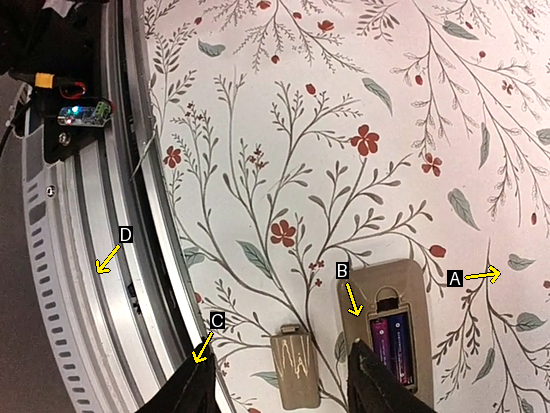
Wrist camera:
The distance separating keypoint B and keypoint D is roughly 182 millimetres.
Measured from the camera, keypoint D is 189 millimetres away.
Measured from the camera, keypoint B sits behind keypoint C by 67 millimetres.
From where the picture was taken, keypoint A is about 150 millimetres away.
